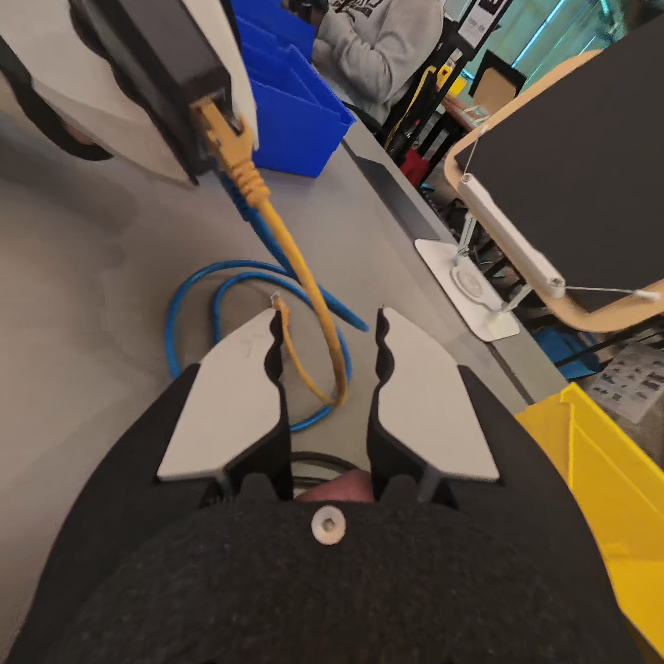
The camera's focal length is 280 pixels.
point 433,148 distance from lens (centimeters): 341.2
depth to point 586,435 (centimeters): 27.5
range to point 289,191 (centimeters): 41.4
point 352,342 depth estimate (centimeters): 30.7
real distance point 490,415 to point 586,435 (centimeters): 30.0
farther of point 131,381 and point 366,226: point 366,226
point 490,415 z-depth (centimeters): 7.5
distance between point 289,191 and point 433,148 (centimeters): 385.2
